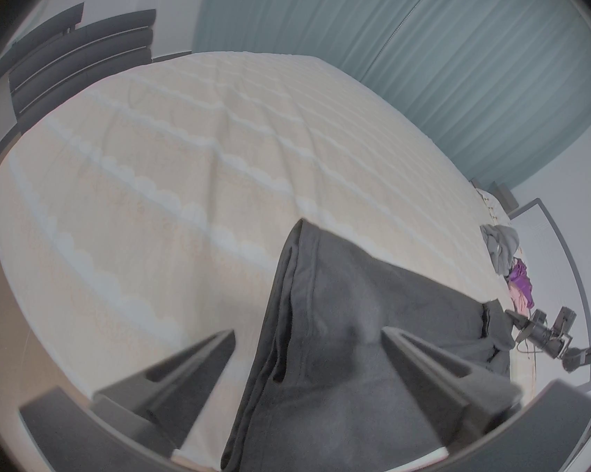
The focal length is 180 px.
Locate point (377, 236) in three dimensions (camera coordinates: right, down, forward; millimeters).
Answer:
(100, 0, 208)

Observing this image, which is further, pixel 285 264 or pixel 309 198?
pixel 309 198

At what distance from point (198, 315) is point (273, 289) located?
2.19 inches

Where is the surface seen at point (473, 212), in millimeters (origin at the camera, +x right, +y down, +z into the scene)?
(755, -113, 554)

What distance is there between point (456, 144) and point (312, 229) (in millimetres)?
1767

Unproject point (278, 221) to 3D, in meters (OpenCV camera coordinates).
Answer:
(-0.016, -0.013, 0.161)

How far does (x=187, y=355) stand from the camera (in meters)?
0.063

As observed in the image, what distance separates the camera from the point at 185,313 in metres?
0.101

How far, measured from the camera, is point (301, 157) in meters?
0.218

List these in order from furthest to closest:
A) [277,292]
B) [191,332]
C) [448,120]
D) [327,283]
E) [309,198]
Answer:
[448,120]
[309,198]
[327,283]
[277,292]
[191,332]

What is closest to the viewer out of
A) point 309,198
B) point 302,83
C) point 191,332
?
point 191,332

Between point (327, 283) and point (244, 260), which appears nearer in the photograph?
point (244, 260)

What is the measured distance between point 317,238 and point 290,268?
0.040 meters

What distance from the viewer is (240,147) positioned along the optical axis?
187 mm

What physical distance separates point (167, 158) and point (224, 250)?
112 millimetres

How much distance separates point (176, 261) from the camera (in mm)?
112

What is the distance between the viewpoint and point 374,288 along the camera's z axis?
0.575 feet

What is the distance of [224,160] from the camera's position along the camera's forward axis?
6.69 inches

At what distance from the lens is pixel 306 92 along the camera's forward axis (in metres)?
0.367

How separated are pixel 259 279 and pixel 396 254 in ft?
0.570

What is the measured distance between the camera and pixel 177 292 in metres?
0.104

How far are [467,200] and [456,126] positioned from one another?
37.81 inches

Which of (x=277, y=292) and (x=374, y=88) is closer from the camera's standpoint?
(x=277, y=292)
